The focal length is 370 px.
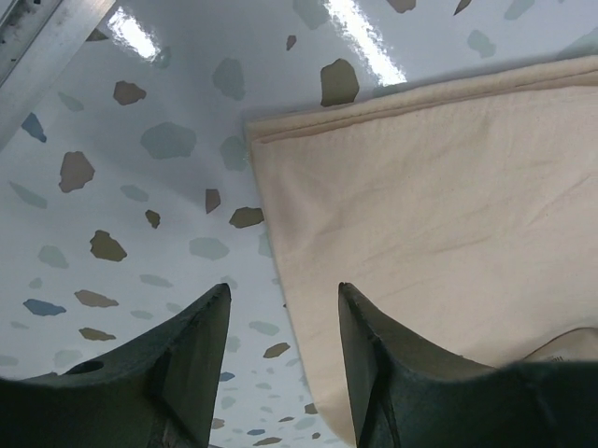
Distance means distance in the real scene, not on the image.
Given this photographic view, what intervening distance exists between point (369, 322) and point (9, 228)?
0.158 metres

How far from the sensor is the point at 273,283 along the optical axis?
0.202 metres

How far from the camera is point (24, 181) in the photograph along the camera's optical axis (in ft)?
0.472

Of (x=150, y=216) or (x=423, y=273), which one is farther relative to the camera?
(x=423, y=273)

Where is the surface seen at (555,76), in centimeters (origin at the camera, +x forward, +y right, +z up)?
(14.9, 10.4, 6.3)

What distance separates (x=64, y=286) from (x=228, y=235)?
0.088 metres

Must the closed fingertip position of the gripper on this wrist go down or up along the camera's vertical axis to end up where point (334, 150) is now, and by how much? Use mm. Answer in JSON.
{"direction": "up", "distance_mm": 56}

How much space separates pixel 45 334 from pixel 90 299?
0.041 m

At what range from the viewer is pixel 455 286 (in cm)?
22.8

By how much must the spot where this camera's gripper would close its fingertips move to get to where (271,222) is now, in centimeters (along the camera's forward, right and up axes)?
(2.7, -0.8, 2.7)

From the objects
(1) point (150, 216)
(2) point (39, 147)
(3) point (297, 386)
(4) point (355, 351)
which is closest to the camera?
(4) point (355, 351)

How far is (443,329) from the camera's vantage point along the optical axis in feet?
0.845

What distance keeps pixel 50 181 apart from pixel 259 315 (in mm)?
127

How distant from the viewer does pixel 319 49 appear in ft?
0.425

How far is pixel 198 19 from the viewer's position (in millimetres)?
118

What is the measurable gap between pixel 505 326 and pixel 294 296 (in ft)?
0.549

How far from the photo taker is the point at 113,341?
8.37 inches

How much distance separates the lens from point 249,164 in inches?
6.06

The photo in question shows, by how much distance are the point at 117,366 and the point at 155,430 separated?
14 millimetres

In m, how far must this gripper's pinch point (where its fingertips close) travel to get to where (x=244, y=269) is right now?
0.050

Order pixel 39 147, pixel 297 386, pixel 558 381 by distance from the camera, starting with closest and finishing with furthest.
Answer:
pixel 558 381, pixel 39 147, pixel 297 386

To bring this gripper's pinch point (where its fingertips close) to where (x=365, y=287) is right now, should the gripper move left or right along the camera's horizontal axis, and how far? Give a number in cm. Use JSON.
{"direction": "right", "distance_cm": 4.4}

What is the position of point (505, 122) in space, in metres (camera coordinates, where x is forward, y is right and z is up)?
(0.158, 0.088, 0.046)

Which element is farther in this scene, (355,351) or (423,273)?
(423,273)

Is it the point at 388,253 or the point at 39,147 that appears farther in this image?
the point at 388,253

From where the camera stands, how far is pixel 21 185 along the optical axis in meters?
0.145

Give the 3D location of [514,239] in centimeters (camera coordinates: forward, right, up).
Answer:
(20.9, 12.1, -0.7)
